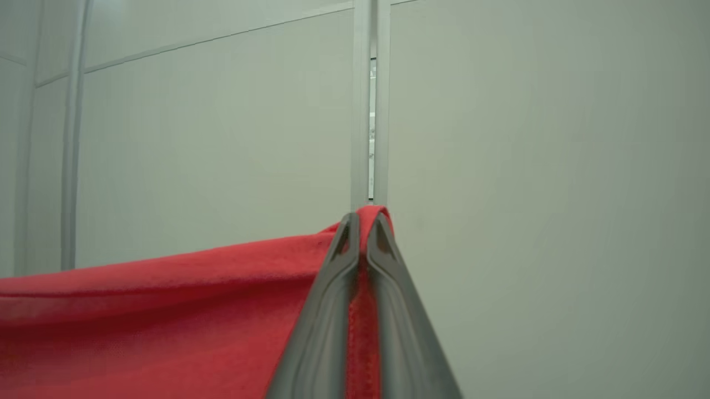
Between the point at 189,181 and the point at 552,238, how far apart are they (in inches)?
30.57

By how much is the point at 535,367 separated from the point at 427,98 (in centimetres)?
53.3

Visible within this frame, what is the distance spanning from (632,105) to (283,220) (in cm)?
68.0

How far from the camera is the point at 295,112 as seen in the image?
0.594 metres

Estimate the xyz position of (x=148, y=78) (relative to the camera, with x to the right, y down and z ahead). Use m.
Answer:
(-0.535, -0.317, 0.695)

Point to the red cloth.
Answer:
(167,321)

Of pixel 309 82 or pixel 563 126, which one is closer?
pixel 563 126

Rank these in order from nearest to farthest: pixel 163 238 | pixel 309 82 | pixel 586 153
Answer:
pixel 586 153 → pixel 309 82 → pixel 163 238

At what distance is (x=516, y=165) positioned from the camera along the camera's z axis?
0.493 metres

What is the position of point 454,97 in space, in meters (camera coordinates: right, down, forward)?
(0.190, -0.195, 0.518)

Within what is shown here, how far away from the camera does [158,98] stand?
685 millimetres

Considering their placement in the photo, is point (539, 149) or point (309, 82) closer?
point (539, 149)

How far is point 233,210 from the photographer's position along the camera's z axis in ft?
2.066

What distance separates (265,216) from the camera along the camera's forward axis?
611 mm

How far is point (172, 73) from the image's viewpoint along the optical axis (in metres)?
0.676

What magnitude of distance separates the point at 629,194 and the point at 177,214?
3.035ft

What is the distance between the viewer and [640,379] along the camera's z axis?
44.3 cm

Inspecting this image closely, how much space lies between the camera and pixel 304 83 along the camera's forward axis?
0.590 m
